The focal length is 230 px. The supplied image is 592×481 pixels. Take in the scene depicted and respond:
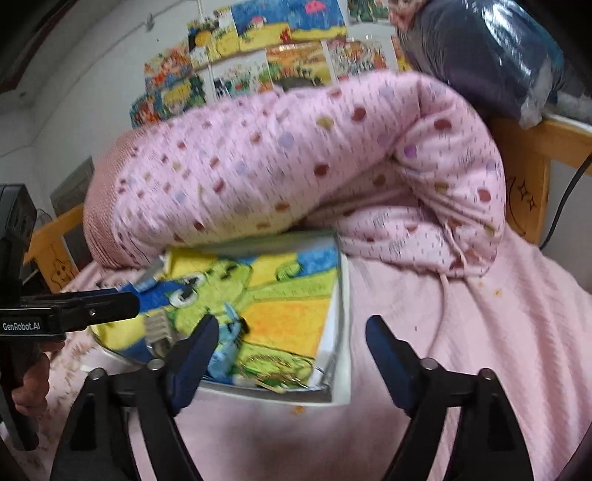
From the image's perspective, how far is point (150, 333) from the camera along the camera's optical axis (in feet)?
0.648

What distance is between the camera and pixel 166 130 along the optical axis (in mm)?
394

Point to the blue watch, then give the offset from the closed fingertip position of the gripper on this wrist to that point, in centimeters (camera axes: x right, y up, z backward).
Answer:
(226,344), offset (-6.2, -4.4, -6.6)

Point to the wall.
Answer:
[243,61]

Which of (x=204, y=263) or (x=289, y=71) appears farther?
(x=289, y=71)

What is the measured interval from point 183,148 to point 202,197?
143mm

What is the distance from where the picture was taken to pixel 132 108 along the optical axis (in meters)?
0.804

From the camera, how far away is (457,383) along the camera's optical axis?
2.28 inches

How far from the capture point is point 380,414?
4.91 inches

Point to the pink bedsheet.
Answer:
[481,352]

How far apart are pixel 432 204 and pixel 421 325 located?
14.6cm

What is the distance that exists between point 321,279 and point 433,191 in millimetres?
178

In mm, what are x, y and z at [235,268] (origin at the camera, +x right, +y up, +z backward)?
(-90, -18, -357)

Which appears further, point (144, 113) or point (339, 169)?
point (144, 113)

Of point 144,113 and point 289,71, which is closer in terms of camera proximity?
point 289,71

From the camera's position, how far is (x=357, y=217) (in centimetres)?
30.3

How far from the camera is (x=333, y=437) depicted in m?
0.122

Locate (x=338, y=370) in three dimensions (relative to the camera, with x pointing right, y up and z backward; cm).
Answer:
(4.0, -9.6, -17.6)

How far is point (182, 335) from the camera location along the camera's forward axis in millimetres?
251

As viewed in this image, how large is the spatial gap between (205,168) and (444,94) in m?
0.324
